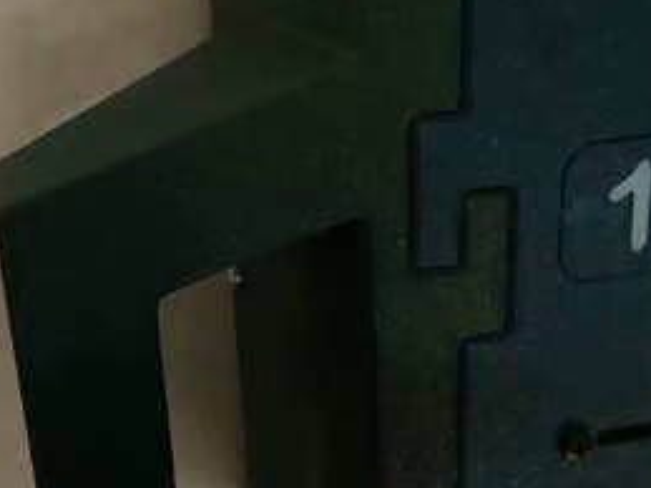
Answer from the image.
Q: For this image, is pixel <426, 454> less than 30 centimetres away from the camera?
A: Yep.
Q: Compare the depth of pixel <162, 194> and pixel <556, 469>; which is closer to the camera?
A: Of pixel <162, 194> and pixel <556, 469>, the shallower in depth is pixel <162, 194>.
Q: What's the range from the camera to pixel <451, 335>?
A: From the viewpoint of this photo, pixel <451, 335> is 10.8 centimetres away.
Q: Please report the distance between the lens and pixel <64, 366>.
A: From the lens, pixel <64, 366> is about 9.8 centimetres away.
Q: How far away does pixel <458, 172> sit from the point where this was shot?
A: Pixel <458, 172> appears at a camera distance of 10.3 centimetres.
